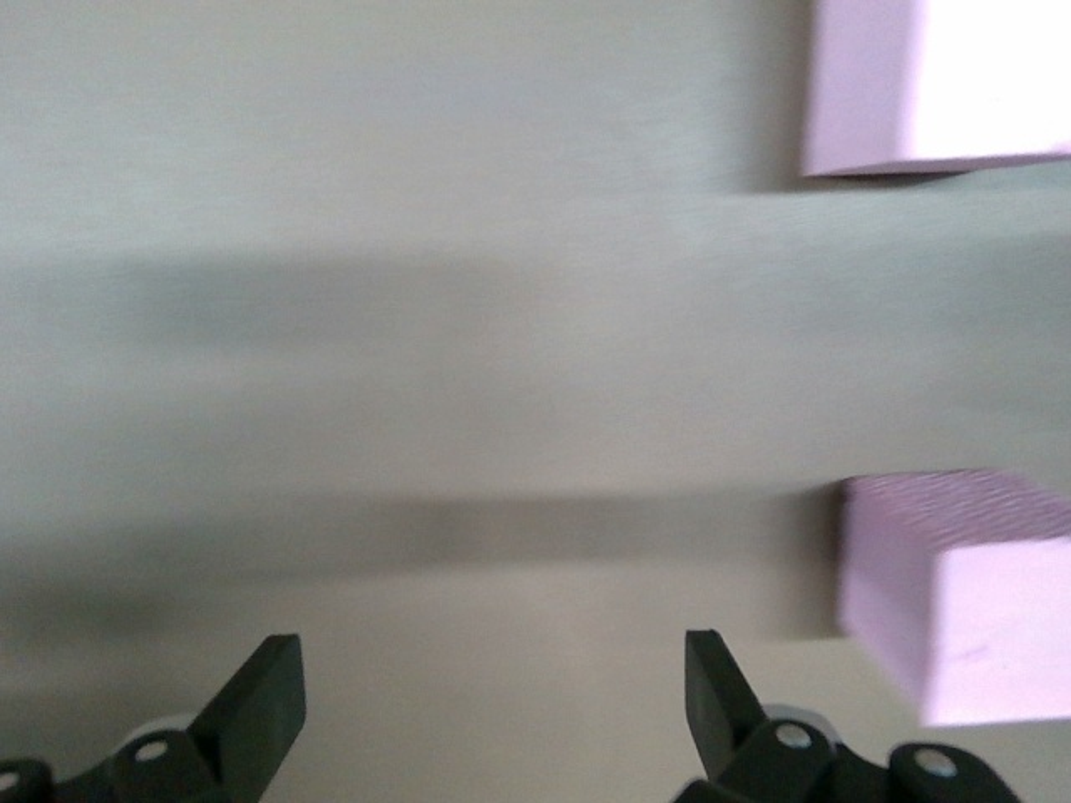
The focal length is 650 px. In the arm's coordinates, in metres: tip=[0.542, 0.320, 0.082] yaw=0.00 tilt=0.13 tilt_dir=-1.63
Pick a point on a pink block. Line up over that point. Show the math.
Pink block: at (958, 556)
Going straight down, the gripper lands at: (510, 507)
Gap right in the image ≈ 0.137 m
Gap up in the image ≈ 0.005 m (measured parallel to the ground, though from here the point appears below the landing spot)
Image right, in the arm's axes = (cos(yaw), sin(yaw)) = (cos(0.00), sin(0.00)) = (1.000, 0.000)
Image up, in the arm's axes = (-sin(yaw), cos(yaw)) = (0.000, 1.000)
Move = gap right · image right + gap up · image up = 0.137 · (1.000, 0.000) + 0.005 · (0.000, 1.000) = (0.137, 0.005) m
Goal = tip + move = (0.542, 0.320) + (0.137, 0.005) = (0.679, 0.325) m
Distance to move = √(0.137² + 0.005²) = 0.137 m
Already lined up (within 0.02 m)? 0.137 ≥ 0.02, so no
